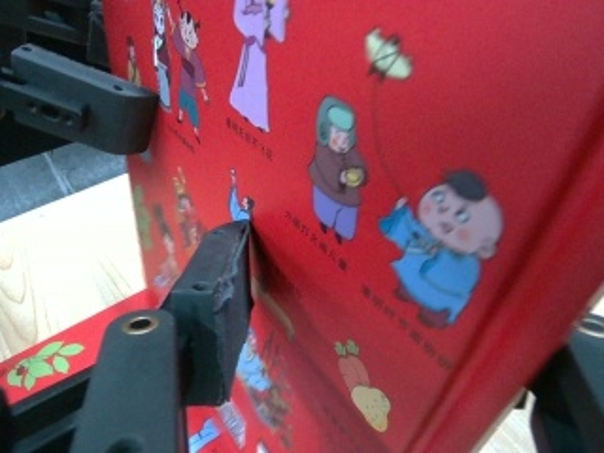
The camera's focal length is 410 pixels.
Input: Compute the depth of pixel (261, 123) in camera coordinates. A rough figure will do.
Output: around 0.08 m
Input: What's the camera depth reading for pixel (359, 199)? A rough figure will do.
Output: around 0.06 m
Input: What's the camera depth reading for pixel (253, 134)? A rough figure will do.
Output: around 0.08 m
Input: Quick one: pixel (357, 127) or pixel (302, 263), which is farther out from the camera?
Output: pixel (302, 263)
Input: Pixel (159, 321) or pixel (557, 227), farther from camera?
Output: pixel (159, 321)
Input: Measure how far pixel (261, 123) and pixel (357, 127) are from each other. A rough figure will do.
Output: around 0.03 m
